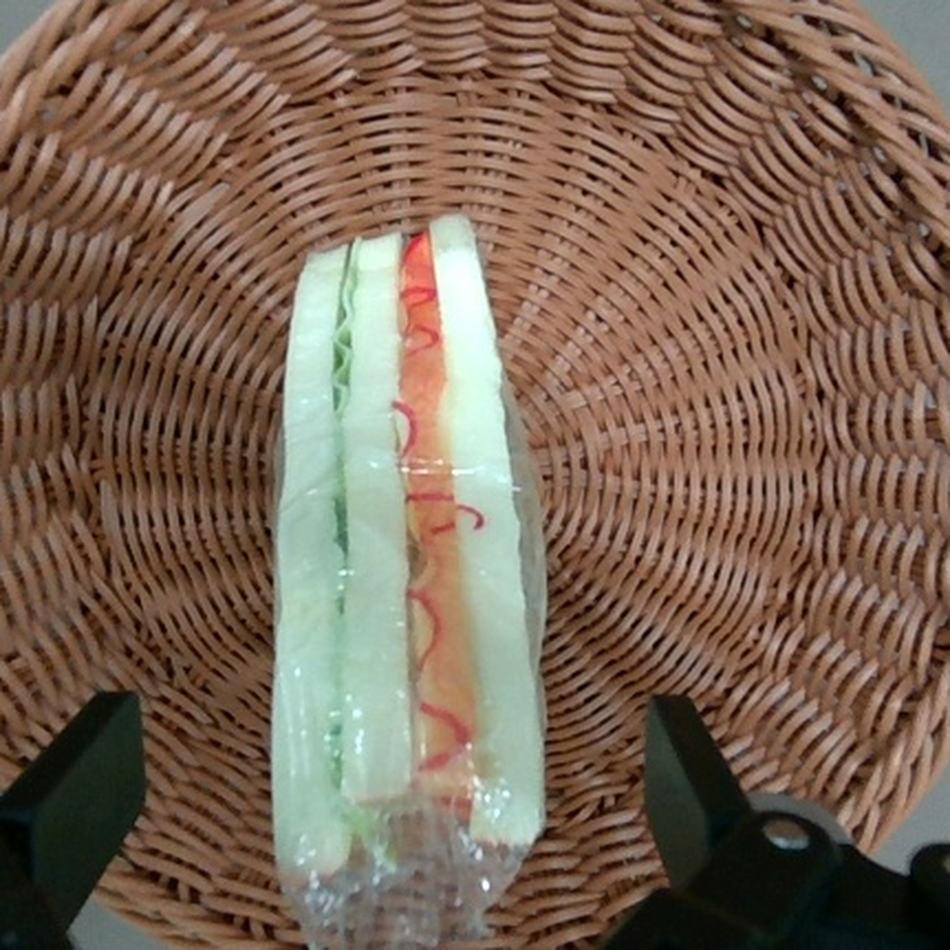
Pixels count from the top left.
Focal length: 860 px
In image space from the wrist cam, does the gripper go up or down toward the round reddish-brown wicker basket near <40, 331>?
Up.
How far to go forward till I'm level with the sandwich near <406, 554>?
0.4 inches.
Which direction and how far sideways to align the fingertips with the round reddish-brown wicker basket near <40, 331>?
Left 4.1 inches.
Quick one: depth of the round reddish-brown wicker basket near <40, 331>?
9.2 inches.
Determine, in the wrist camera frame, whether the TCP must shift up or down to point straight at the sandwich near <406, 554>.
Up.
